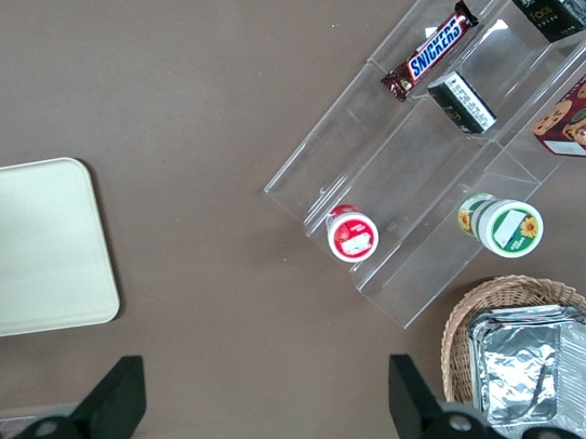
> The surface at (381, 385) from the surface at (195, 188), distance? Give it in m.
0.420 meters
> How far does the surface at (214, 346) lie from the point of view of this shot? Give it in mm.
652 millimeters
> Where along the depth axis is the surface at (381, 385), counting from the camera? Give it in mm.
683 millimeters
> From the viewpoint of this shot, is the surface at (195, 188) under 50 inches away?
yes
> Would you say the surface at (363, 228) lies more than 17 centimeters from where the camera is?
yes
